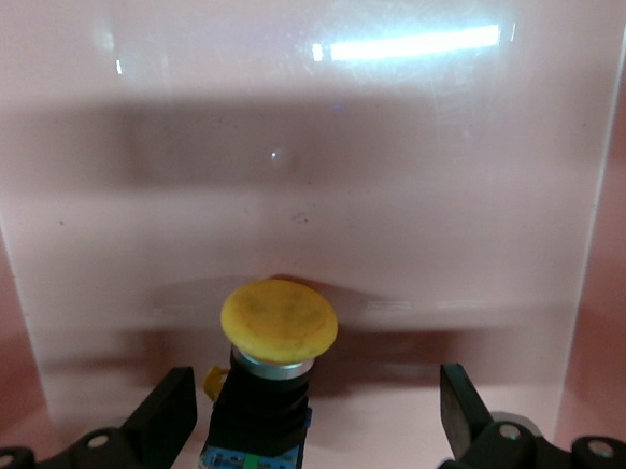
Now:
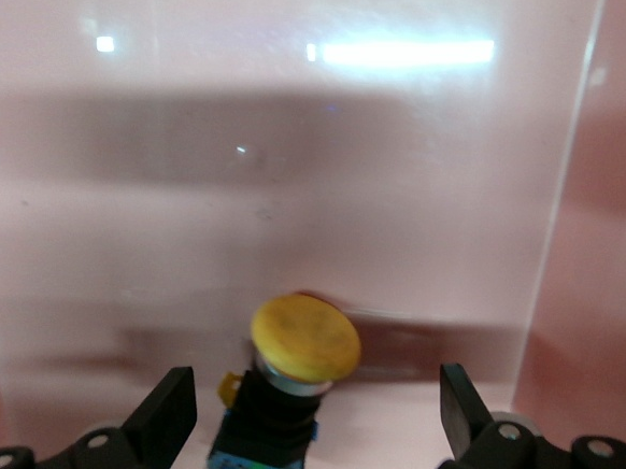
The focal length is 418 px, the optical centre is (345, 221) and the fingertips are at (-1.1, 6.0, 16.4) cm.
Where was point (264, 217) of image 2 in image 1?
[300, 221]
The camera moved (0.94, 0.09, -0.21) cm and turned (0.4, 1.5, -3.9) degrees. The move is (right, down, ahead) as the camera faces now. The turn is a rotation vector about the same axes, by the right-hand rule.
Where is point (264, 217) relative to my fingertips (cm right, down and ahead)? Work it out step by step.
Same point in image 1: (300, 221)
Lens distortion: small
Corrected for the turn = (300, 221) rotated by (-0.4, -1.5, 3.9) degrees = (289, 220)
Shift in x = 289 − 264 = 25 px
Pixels from centre = 289 − 345 = -56 px
Depth = (focal length × move right − pixels from centre × move ahead) / shift = (418 × 0.94 − (-56) × (-0.21)) / 25 = (392.92 − 11.76) / 25 = 381.16 / 25 = 15.2 cm
Right of the camera = (x − centre x) × depth / focal length = (264 − 345) × 15.2 / 418 = -2.9 cm
Down from the camera = (y − centre y) × depth / focal length = (217 − 221) × 15.2 / 418 = -0.1 cm
From the fingertips = (right, down, depth) − fingertips = (-2.9, -0.1, 15.2) − (-1.1, 6.0, 16.4) = (-1.8, -6.1, -1.2) cm
Between the fingers? no
